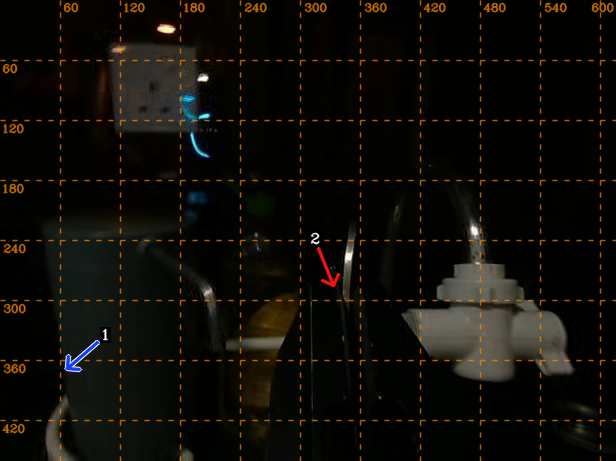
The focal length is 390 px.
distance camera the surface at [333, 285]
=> 9.2 centimetres.
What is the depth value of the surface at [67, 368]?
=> 25.0 centimetres.
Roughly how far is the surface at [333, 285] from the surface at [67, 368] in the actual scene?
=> 23.9 centimetres.
